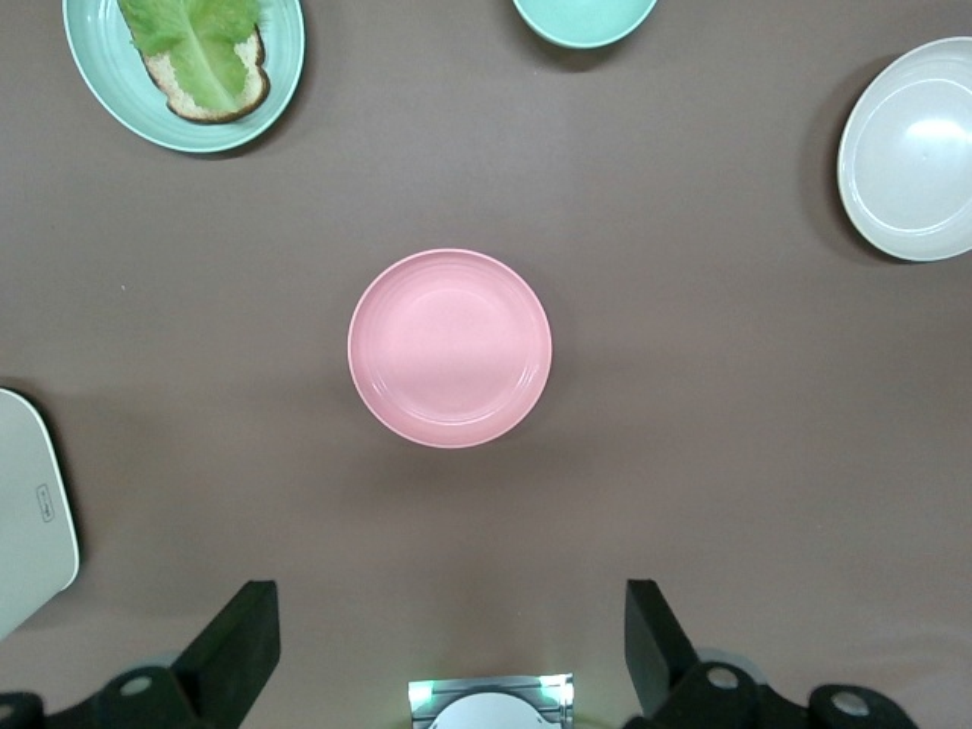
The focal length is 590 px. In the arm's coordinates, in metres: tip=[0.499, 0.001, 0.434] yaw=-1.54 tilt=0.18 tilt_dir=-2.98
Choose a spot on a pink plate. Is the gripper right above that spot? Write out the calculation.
Pink plate: pixel (450, 348)
Spot straight below the gripper: (469, 318)
Error right in the image ≈ -0.019 m
Error up in the image ≈ -0.029 m
Image right, in the arm's axes = (cos(yaw), sin(yaw)) = (cos(-1.54), sin(-1.54)) = (0.031, -1.000)
Image up, in the arm's axes = (-sin(yaw), cos(yaw)) = (1.000, 0.031)
Move = error right × image right + error up × image up = -0.019 × (0.031, -1.000) + (-0.029) × (1.000, 0.031) = (-0.030, 0.018) m
Goal = tip + move = (0.499, 0.001) + (-0.030, 0.018) = (0.469, 0.019) m
Length of the move = √((-0.030)² + 0.018²) = 0.035 m
Lined up (within 0.02 m)? 0.035 ≥ 0.02, so no
